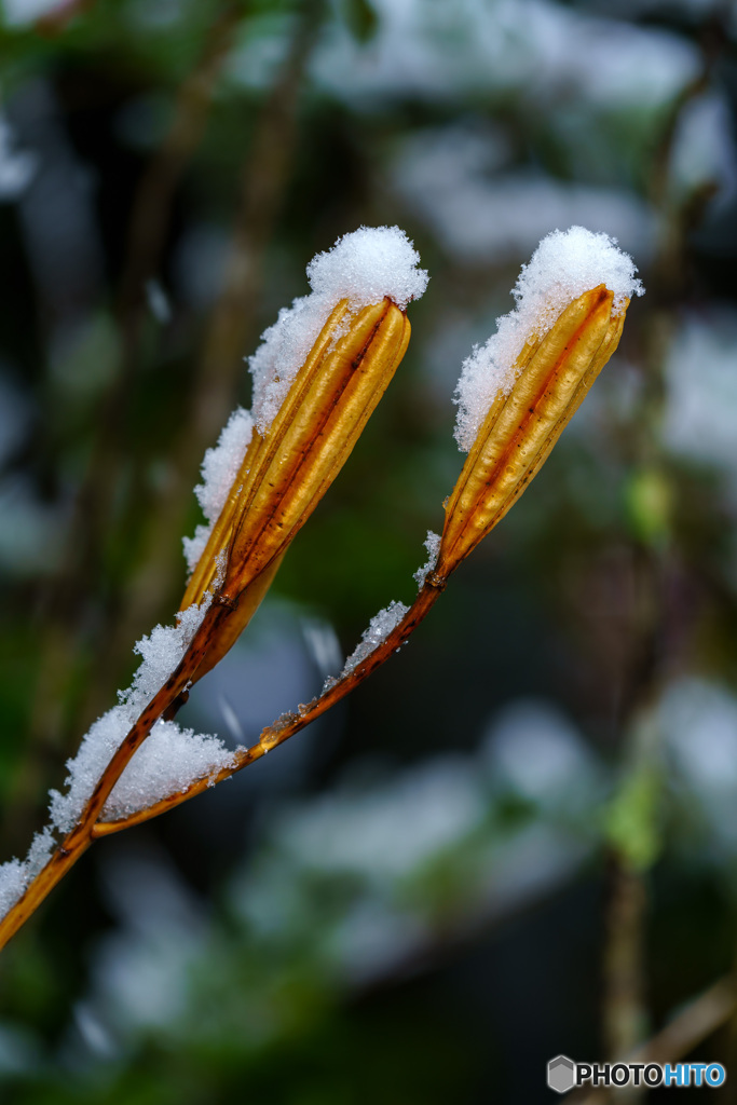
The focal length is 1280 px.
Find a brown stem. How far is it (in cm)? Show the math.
Pixel: (287, 722)
Edges: (92, 834), (444, 583)
Span in pixels = √((444 - 92)² + (834 - 583)²) = 432 px
Real span ≈ 5.9 cm
Distance from the camera = focal length · real span / span in pixels = 1280 · 5.9 / 432 = 17.5 cm
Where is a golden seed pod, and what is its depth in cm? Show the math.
Pixel: (297, 460)
Edges: (198, 676), (386, 301)
Span in pixels = √((386 - 198)² + (676 - 301)²) = 419 px
Real span ≈ 5.5 cm
Distance from the camera = focal length · real span / span in pixels = 1280 · 5.5 / 419 = 16.8 cm
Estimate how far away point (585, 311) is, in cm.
16.4
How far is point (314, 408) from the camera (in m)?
0.167
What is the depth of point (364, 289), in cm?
16.6
